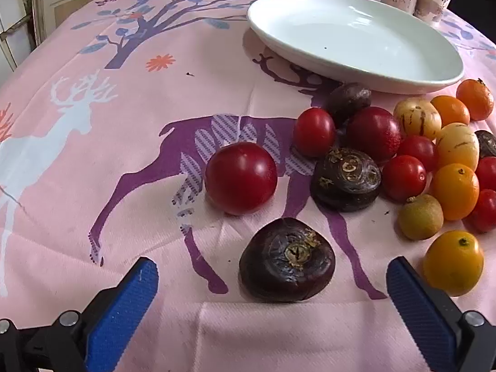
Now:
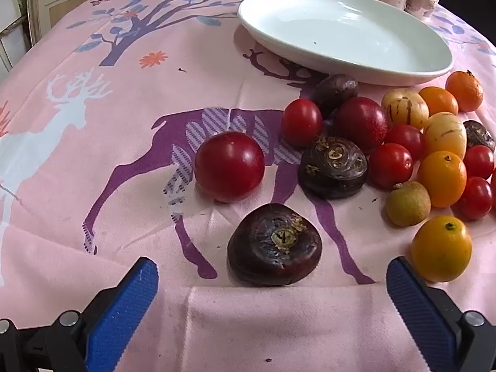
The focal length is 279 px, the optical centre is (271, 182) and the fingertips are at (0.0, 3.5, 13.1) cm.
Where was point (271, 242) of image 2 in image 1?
[285, 258]
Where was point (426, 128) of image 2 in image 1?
[439, 139]
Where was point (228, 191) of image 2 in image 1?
[239, 204]
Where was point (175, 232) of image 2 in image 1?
[184, 244]
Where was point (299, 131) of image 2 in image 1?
[312, 142]
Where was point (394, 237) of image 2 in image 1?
[407, 251]
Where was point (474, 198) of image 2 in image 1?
[485, 211]
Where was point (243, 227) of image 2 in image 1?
[256, 242]
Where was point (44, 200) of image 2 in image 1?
[47, 208]
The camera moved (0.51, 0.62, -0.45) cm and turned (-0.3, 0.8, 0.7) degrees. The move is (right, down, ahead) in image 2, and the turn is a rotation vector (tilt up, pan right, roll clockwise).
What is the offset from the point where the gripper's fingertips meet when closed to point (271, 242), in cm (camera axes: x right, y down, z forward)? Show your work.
Same point in image 1: (285, 258)
Lens distortion: too large to triangulate
Estimated depth ≈ 13.2 cm
Right of the camera = (x − centre x) × depth / focal length = (271 − 271) × 13.2 / 279 = 0.0 cm
Down from the camera = (y − centre y) × depth / focal length = (242 − 182) × 13.2 / 279 = 2.8 cm
From the fingertips = (right, down, depth) − fingertips = (0.0, 2.8, 13.2) − (0.0, 3.5, 13.1) = (0.0, -0.7, 0.1) cm
Would the fingertips close on that exact spot? yes
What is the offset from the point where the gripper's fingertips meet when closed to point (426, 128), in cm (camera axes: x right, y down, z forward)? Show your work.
Same point in image 1: (439, 139)
Lens distortion: too large to triangulate
Estimated depth ≈ 18.2 cm
Right of the camera ≈ 11.5 cm
Down from the camera ≈ -4.1 cm
From the fingertips = (right, down, depth) − fingertips = (11.5, -4.1, 18.2) − (0.0, 3.5, 13.1) = (11.5, -7.6, 5.1) cm
Would the fingertips close on that exact spot? no
